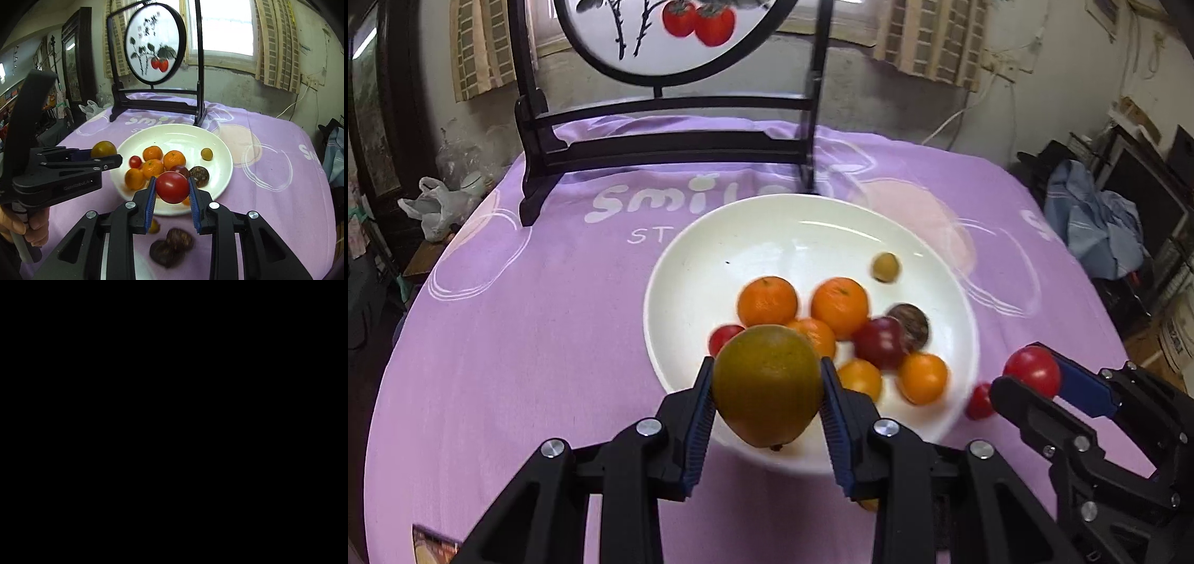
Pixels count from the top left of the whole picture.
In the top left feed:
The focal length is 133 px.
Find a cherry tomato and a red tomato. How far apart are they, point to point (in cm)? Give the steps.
Cherry tomato: at (135, 161), depth ≈ 26.7 cm
Red tomato: at (172, 186), depth ≈ 10.5 cm
Offset in the image plane ≈ 7.7 cm
Depth offset = 26.7 − 10.5 = 16.2 cm
Straight-line distance = √(offset in the image plane² + depth offset²) = √(7.7² + 16.2²) = 17.9 cm
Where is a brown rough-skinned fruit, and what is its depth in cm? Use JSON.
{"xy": [198, 176], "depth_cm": 23.2}
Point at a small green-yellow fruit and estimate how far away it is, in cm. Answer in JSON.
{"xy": [207, 154], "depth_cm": 28.0}
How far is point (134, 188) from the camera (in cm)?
22.7
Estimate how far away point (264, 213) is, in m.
0.17
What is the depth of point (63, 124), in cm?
137.5
